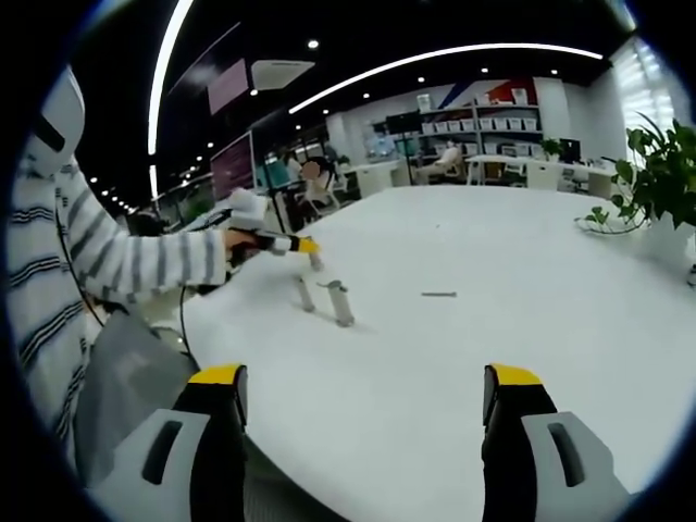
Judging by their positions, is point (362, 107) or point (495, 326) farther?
point (362, 107)

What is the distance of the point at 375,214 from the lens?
79.5cm

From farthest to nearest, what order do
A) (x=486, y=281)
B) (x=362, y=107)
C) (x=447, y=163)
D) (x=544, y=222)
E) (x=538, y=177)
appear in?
(x=362, y=107)
(x=447, y=163)
(x=538, y=177)
(x=544, y=222)
(x=486, y=281)

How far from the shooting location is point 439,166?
404.1 centimetres

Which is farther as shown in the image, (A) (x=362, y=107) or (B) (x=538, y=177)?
(A) (x=362, y=107)

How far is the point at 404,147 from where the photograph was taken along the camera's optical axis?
3573mm

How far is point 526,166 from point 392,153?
308.4 centimetres

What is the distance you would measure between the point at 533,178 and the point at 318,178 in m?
2.569

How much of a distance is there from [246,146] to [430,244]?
2.377ft

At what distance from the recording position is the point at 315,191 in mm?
2441

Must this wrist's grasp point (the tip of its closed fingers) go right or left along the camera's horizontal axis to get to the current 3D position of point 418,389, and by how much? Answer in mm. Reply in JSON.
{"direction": "right", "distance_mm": 55}

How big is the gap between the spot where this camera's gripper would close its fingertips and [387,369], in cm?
12.3

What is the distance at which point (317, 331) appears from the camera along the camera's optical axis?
1.040 ft

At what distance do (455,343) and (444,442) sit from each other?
0.123 m

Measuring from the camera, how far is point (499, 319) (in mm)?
253

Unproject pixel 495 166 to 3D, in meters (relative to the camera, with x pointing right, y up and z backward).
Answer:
(2.827, 2.062, -3.862)

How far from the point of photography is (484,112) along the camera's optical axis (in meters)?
3.619

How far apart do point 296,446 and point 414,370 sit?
0.147 meters

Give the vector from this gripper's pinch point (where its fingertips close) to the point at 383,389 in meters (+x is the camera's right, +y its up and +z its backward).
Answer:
(0.021, -0.065, -0.086)

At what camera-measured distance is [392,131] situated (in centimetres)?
355.8

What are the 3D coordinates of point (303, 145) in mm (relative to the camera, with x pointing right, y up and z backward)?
(-1458, 3203, -5384)

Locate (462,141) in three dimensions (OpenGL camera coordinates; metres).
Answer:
(2.361, 2.835, -4.326)

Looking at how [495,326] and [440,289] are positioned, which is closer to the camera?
[495,326]

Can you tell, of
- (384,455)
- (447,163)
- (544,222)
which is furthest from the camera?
(447,163)

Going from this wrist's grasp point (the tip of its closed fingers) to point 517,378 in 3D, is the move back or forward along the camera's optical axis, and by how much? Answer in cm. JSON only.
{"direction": "back", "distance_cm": 5.5}

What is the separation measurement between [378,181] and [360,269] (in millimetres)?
3357

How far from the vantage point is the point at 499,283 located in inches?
12.36
